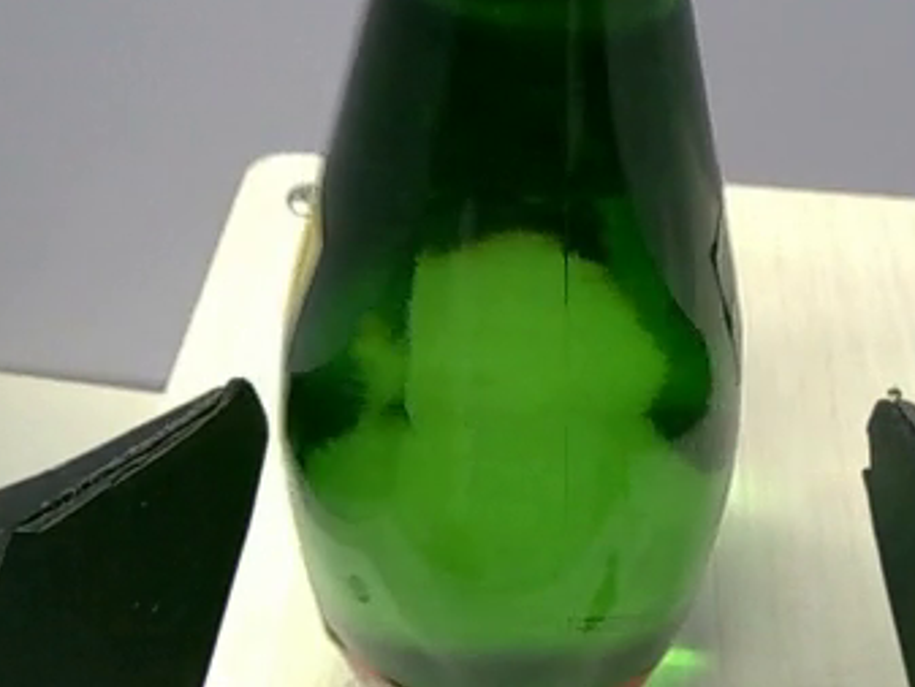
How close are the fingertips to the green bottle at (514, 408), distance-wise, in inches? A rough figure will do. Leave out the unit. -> 1
